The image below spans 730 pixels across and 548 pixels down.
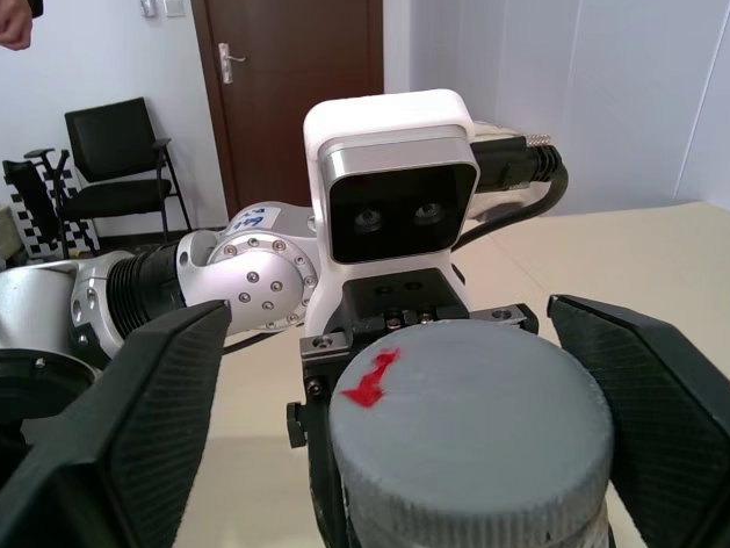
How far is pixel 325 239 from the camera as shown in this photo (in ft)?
0.501

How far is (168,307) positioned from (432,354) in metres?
0.187

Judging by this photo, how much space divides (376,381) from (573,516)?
0.117 ft

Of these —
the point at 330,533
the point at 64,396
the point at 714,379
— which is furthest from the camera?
the point at 64,396

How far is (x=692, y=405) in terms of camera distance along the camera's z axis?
2.43 inches

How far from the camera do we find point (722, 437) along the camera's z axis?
5.7cm

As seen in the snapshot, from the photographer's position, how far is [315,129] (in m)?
0.130

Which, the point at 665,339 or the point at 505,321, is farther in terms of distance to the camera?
the point at 505,321

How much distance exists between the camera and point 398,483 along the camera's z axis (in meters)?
0.066

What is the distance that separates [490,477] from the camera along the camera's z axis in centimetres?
6.6

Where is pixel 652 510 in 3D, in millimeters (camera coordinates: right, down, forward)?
(43, 35, 69)

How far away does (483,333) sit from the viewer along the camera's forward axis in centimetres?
9.2

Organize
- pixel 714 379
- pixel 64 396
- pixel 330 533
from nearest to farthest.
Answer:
pixel 714 379 < pixel 330 533 < pixel 64 396

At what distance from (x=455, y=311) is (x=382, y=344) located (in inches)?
2.06

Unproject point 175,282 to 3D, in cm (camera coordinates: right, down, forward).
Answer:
(-9.7, 0.4, 23.1)

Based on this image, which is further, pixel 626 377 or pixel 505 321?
pixel 505 321

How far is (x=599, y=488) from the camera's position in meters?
0.070

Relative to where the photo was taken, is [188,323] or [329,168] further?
[329,168]

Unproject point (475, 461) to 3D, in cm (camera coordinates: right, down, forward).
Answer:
(1.6, 2.8, 6.8)

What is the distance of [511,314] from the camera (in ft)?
0.480

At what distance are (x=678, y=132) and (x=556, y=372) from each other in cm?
90.4

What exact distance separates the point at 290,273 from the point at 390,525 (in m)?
0.163

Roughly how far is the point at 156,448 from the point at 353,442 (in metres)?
0.029
